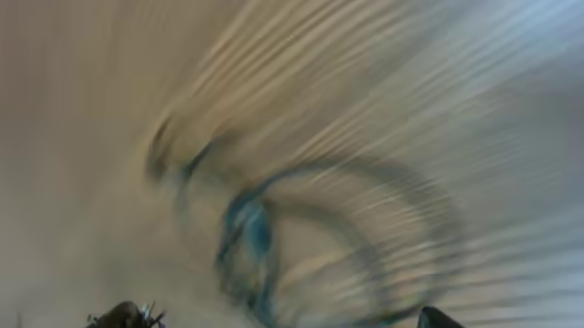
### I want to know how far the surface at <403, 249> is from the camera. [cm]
22.6 centimetres

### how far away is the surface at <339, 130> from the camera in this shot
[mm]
226 millimetres

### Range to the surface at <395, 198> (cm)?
21.7 centimetres

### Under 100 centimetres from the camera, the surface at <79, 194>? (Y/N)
Y

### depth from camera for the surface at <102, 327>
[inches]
3.0 inches

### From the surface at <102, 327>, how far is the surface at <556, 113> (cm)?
16.5 centimetres

